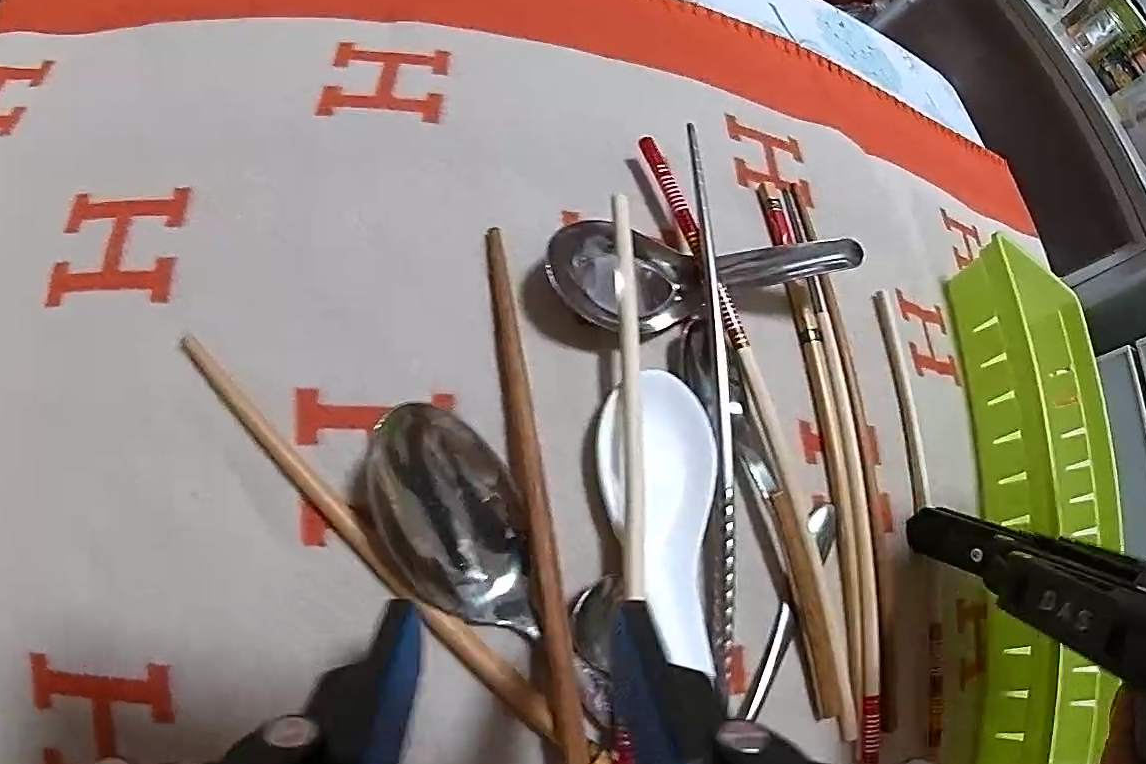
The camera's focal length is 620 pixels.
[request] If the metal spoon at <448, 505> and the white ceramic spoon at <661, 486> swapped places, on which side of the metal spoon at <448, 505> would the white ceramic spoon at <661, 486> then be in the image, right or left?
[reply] Left.
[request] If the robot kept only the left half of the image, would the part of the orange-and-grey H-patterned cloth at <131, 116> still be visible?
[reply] Yes.
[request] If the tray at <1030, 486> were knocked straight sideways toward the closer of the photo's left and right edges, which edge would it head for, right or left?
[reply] Right.
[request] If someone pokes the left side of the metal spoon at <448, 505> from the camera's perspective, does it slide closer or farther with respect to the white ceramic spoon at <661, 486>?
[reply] Closer.
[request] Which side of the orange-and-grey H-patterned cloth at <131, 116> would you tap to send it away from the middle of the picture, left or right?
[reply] Right.
